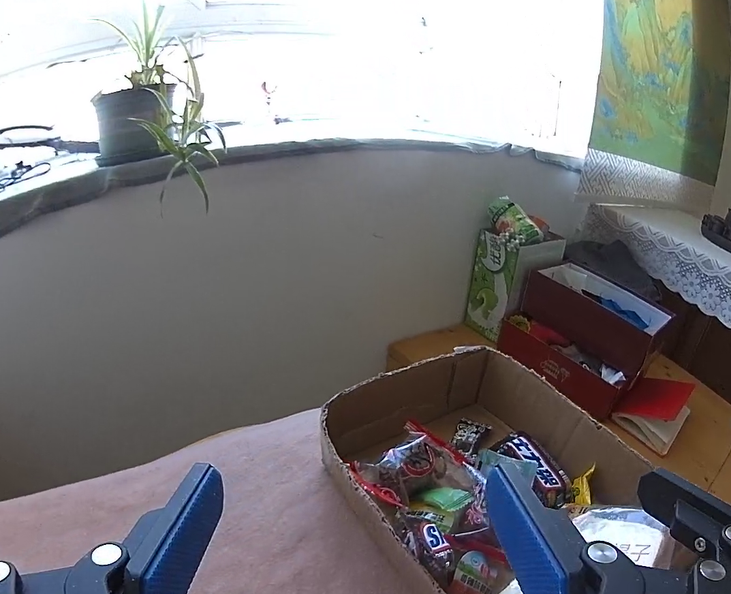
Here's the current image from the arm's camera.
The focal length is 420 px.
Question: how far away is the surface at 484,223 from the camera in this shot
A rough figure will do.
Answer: 91 cm

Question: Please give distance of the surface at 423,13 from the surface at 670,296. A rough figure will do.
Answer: 136 cm

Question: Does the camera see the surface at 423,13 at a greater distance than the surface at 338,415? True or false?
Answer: True

